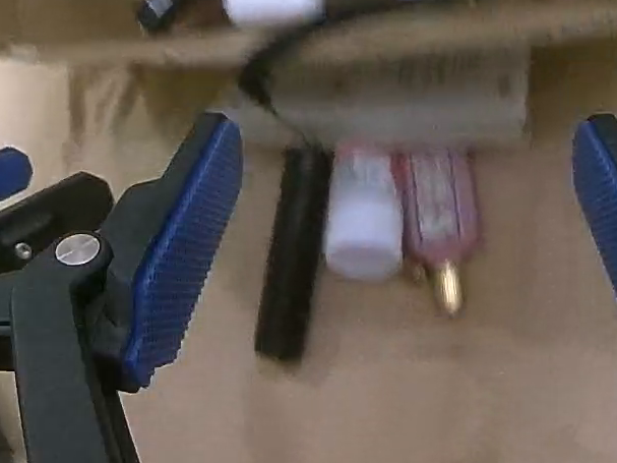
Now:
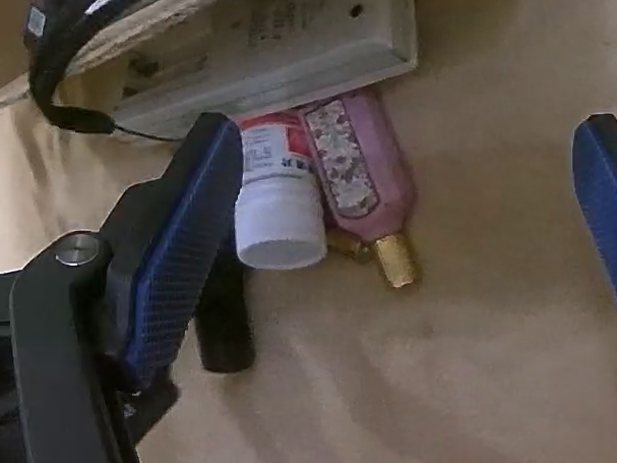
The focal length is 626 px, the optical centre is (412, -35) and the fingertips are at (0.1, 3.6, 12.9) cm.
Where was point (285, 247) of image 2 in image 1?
[367, 259]
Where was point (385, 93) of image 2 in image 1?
[478, 155]
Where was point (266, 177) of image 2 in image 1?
[370, 193]
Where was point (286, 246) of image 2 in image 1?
[369, 258]
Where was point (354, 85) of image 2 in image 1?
[463, 142]
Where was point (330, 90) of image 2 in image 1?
[446, 140]
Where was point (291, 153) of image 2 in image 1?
[390, 180]
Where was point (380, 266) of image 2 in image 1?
[435, 291]
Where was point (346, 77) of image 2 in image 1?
[460, 134]
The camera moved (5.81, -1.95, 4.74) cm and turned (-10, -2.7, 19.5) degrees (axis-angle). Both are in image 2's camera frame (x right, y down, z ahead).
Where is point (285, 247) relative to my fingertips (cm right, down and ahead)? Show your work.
Match in image 1: (367, 259)
Lens distortion: too large to triangulate
Estimated depth: about 16.2 cm
Right of the camera: about -3.6 cm
Down from the camera: about 8.0 cm
Offset = (right, down, depth) - fingertips = (-3.6, 8.0, 16.2) - (0.1, 3.6, 12.9) = (-3.7, 4.4, 3.3) cm
If I closed now, would that point be between the fingertips? no
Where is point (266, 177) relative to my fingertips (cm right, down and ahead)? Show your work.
Match in image 1: (370, 193)
Lens distortion: large, but it mostly cancels out here
Corrected for the turn = (370, 193) rotated by (10, 2.7, -19.5) degrees = (457, 74)
Shift in x = 457 - 266 = 191 px
Pixels from centre = 457 - 412 = 45 px
Depth = (focal length * move right - pixels from centre * move ahead) / shift = (626 * 5.81 - 45 * 4.74) / 191 = (3637.06 - 213.3) / 191 = 3423.76 / 191 = 17.9 cm
Right of the camera: about -4.5 cm
Down from the camera: about 6.4 cm
Offset = (right, down, depth) - fingertips = (-4.5, 6.4, 17.9) - (0.1, 3.6, 12.9) = (-4.6, 2.8, 5.0) cm
If I closed now, would that point be between the fingertips? no
